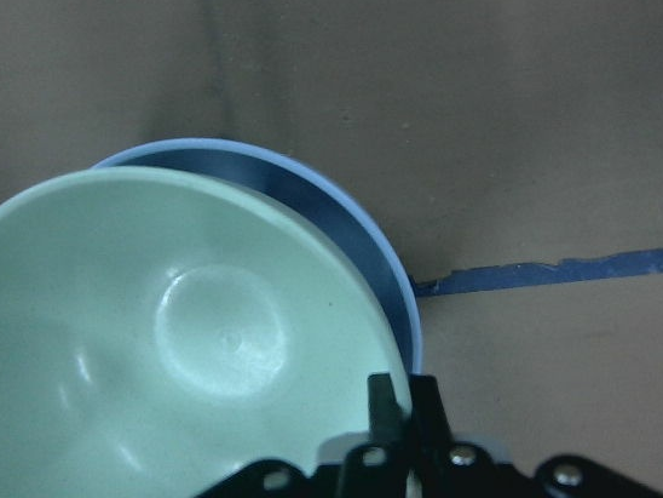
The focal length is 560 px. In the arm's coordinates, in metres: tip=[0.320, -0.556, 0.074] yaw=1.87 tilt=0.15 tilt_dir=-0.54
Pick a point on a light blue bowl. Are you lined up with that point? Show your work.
Light blue bowl: at (281, 177)
Going straight down, the gripper lands at: (408, 337)
Offset right in the image ≈ -0.048 m
Offset up in the image ≈ 0.060 m
Image right, in the arm's axes = (cos(yaw), sin(yaw)) = (cos(1.87), sin(1.87)) = (-0.295, 0.956)
Image up, in the arm's axes = (-sin(yaw), cos(yaw)) = (-0.956, -0.295)
Move = offset right × image right + offset up × image up = -0.048 × (-0.295, 0.956) + 0.060 × (-0.956, -0.295) = (-0.043, -0.064) m
New position = tip + move = (0.320, -0.556) + (-0.043, -0.064) = (0.277, -0.620) m
Distance to move = √((-0.043)² + (-0.064)²) = 0.077 m
Lined up (within 0.02 m)? 0.077 ≥ 0.02, so no
